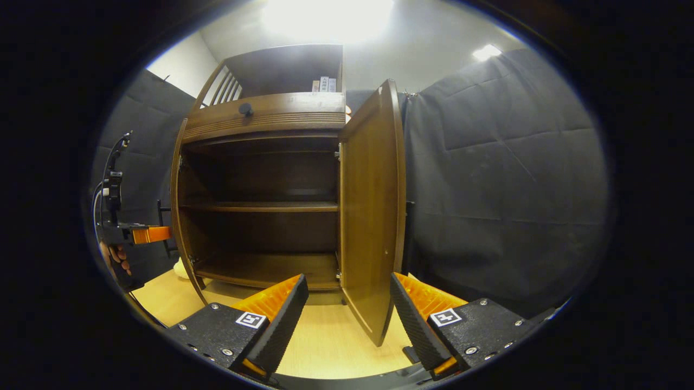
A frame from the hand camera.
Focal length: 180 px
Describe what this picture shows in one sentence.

A fisheye view shows a black and orange gripper in front of a brown wooden cabinet with its door open and empty shelves inside, with dark cloth hung around it.

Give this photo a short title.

Gripper facing an open wooden cabinet

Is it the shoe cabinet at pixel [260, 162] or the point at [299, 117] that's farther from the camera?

Probably the shoe cabinet at pixel [260, 162].

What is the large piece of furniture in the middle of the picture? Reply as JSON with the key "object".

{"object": "wooden cabinet"}

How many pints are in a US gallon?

8 pints

